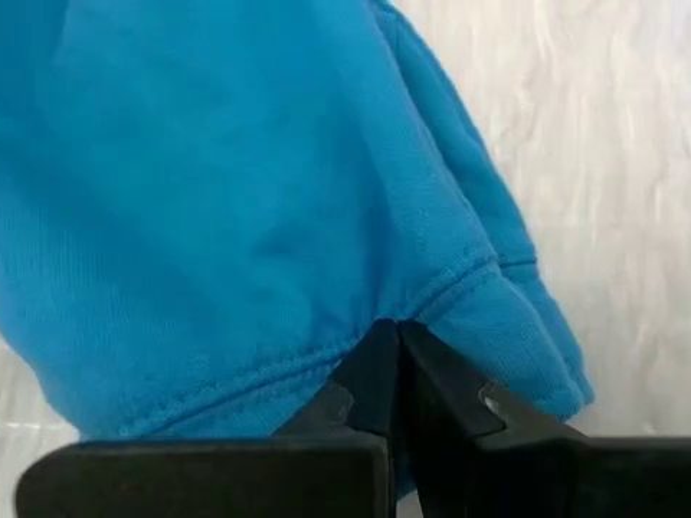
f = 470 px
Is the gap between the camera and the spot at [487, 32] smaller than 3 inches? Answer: no
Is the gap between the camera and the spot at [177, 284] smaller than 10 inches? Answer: yes
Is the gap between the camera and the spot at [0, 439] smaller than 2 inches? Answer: no
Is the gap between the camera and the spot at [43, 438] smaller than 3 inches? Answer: no
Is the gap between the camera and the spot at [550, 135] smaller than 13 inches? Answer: yes
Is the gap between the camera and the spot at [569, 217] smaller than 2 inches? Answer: no
